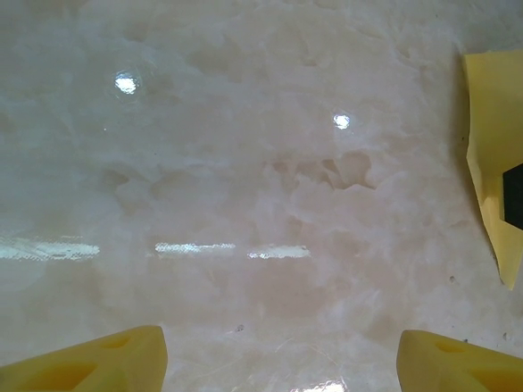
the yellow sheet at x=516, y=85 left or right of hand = right
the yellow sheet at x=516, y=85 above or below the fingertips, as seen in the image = above
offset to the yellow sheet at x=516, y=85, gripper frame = right by 7.6 inches; up by 1.7 inches; forward by 9.4 inches
